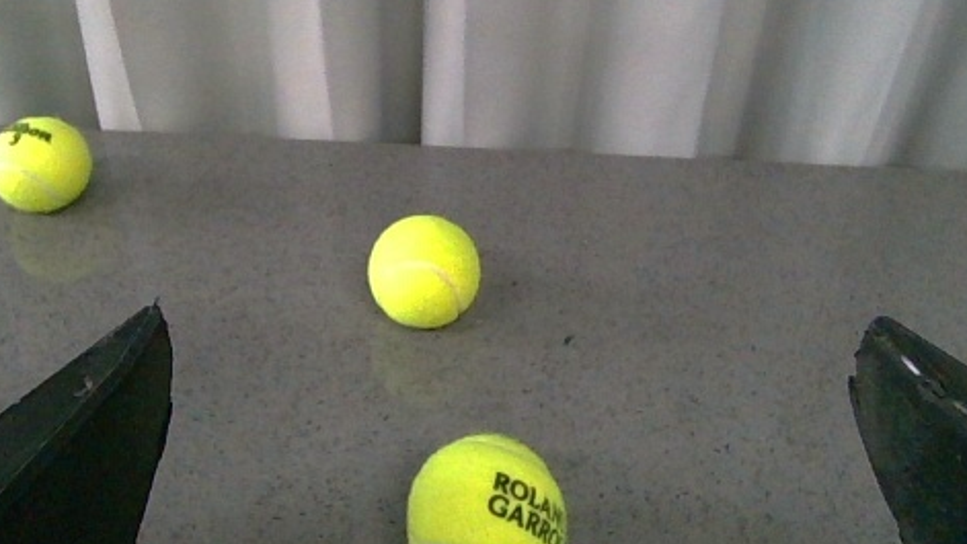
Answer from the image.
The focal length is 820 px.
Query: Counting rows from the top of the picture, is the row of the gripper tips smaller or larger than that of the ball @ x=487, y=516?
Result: Smaller.
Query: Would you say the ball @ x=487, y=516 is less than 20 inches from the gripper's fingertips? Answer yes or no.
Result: Yes.
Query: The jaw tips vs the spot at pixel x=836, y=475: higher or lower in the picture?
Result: Higher.
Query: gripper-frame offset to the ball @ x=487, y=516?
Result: 0.5 inches to the right, then 8.6 inches down, then 5.2 inches forward.
